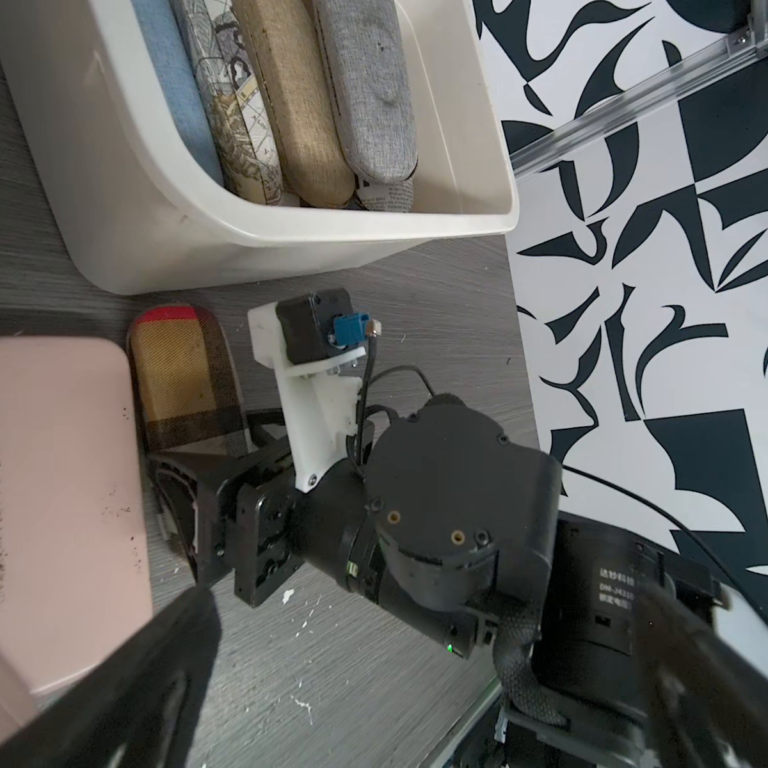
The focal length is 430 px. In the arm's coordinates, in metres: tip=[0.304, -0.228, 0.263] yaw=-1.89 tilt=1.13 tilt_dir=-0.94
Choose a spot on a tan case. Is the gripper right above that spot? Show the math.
Tan case: at (58, 526)
Going straight down, the gripper lands at: (95, 574)
Offset right in the picture ≈ -0.021 m
Offset up in the picture ≈ 0.021 m
Picture right, in the arm's axes = (cos(yaw), sin(yaw)) = (cos(-1.89), sin(-1.89)) = (-0.314, -0.949)
Picture up, in the arm's axes = (-sin(yaw), cos(yaw)) = (0.949, -0.314)
Move = offset right × picture right + offset up × picture up = -0.021 × (-0.314, -0.949) + 0.021 × (0.949, -0.314) = (0.027, 0.013) m
New position = tip + move = (0.304, -0.228) + (0.027, 0.013) = (0.331, -0.215) m
Length of the move = √(0.027² + 0.013²) = 0.030 m
Lined up (within 0.02 m)? 0.030 ≥ 0.02, so no
